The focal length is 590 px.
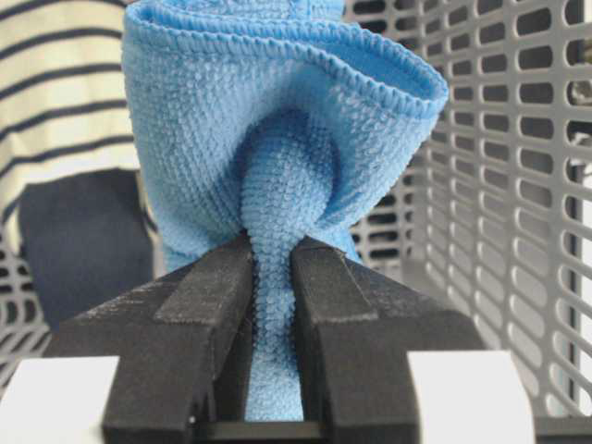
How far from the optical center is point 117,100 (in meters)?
0.296

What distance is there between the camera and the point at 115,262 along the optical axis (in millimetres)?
334

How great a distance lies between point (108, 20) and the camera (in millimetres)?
297

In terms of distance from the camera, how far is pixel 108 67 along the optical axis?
11.59 inches

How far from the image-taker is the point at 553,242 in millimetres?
257

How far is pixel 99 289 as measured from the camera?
1.096 feet

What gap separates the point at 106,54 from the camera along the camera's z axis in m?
0.295
